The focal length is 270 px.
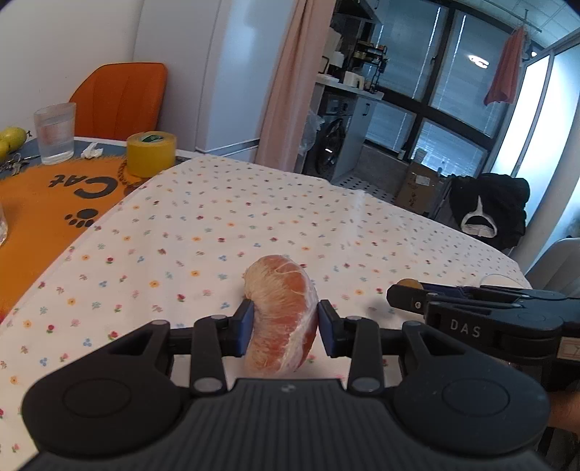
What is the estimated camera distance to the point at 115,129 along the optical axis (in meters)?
0.782

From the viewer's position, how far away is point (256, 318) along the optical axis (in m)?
0.135

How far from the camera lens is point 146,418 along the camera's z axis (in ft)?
0.142

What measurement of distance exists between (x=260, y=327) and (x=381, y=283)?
0.629ft

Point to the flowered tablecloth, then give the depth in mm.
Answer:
(218, 225), 297 mm

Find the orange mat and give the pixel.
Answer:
[44,203]

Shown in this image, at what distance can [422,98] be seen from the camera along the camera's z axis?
2.159 meters

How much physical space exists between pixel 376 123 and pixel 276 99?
1.914 m

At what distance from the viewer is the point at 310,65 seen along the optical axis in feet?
3.252

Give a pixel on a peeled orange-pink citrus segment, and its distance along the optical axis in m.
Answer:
(281, 312), 0.133 m

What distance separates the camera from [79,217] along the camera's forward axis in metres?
0.248

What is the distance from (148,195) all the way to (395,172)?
263.3 centimetres

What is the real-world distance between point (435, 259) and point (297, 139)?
3.338 feet

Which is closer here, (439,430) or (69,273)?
(439,430)

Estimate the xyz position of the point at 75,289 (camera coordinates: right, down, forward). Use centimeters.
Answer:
(-17.9, 3.9, 17.3)

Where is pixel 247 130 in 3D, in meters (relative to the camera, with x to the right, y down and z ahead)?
(-0.162, -0.452, 1.017)

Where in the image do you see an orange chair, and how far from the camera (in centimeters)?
(120, 98), 74.7 centimeters

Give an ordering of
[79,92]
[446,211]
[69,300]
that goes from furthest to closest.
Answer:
[446,211]
[79,92]
[69,300]

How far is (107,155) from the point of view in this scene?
1.250 ft

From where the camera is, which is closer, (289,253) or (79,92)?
(289,253)

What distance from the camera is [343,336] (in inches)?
3.97

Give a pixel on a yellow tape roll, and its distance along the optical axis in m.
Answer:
[150, 154], 0.339 m
